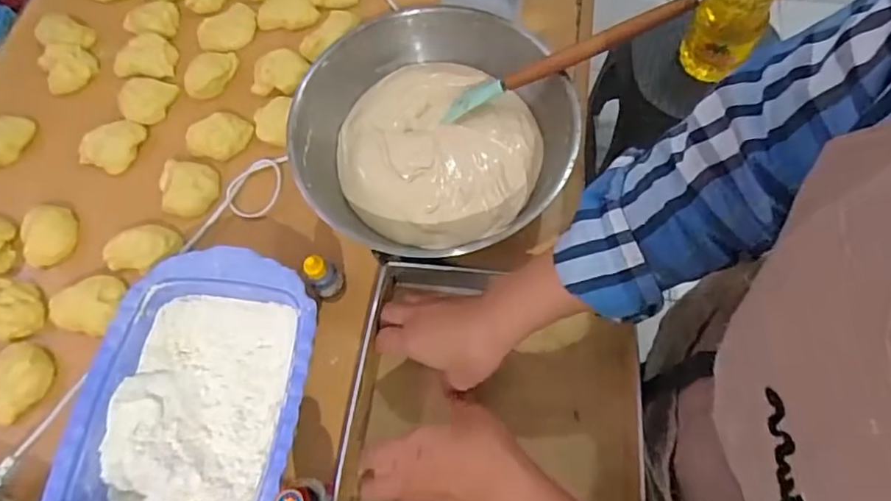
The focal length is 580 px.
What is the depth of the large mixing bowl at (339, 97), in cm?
57.9
